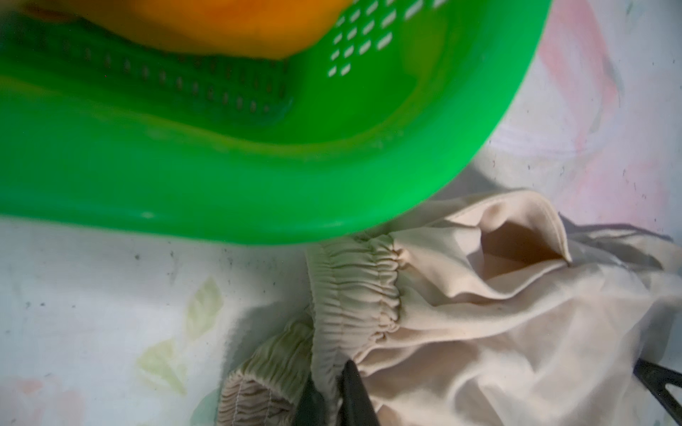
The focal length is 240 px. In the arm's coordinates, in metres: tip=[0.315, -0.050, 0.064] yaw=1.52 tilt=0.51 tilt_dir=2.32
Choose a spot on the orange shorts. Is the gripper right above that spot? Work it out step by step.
Orange shorts: at (184, 22)
Spot straight below the gripper: (298, 313)
Gap right in the image ≈ -0.046 m
Gap up in the image ≈ 0.120 m
Image right, in the arm's axes = (cos(yaw), sin(yaw)) = (cos(1.52), sin(1.52)) = (0.051, 0.999)
Image up, in the arm's axes = (-sin(yaw), cos(yaw)) = (-0.999, 0.051)
Move = gap right * image right + gap up * image up = -0.046 * (0.051, 0.999) + 0.120 * (-0.999, 0.051) = (-0.122, -0.040) m
Target = tip + move = (0.315, -0.050) + (-0.122, -0.040) = (0.193, -0.090) m
Length of the move = sqrt((-0.122)^2 + (-0.040)^2) = 0.128 m
Lined up (within 0.02 m)? 0.128 >= 0.02, so no
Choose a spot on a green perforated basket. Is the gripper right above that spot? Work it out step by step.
Green perforated basket: at (258, 177)
Spot straight below the gripper: (298, 313)
Gap right in the image ≈ -0.028 m
Gap up in the image ≈ 0.066 m
Image right, in the arm's axes = (cos(yaw), sin(yaw)) = (cos(1.52), sin(1.52)) = (0.051, 0.999)
Image up, in the arm's axes = (-sin(yaw), cos(yaw)) = (-0.999, 0.051)
Move = gap right * image right + gap up * image up = -0.028 * (0.051, 0.999) + 0.066 * (-0.999, 0.051) = (-0.067, -0.025) m
Target = tip + move = (0.315, -0.050) + (-0.067, -0.025) = (0.248, -0.075) m
Length of the move = sqrt((-0.067)^2 + (-0.025)^2) = 0.072 m
Lined up (within 0.02 m)? 0.072 >= 0.02, so no
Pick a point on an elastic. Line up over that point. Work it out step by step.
Elastic: at (354, 294)
Spot straight below the gripper: (298, 313)
Gap right in the image ≈ 0.014 m
Gap up in the image ≈ 0.024 m
Image right, in the arm's axes = (cos(yaw), sin(yaw)) = (cos(1.52), sin(1.52)) = (0.051, 0.999)
Image up, in the arm's axes = (-sin(yaw), cos(yaw)) = (-0.999, 0.051)
Move = gap right * image right + gap up * image up = 0.014 * (0.051, 0.999) + 0.024 * (-0.999, 0.051) = (-0.023, 0.015) m
Target = tip + move = (0.315, -0.050) + (-0.023, 0.015) = (0.292, -0.035) m
Length of the move = sqrt((-0.023)^2 + 0.015^2) = 0.027 m
Already lined up (within 0.02 m)? 0.027 >= 0.02, so no
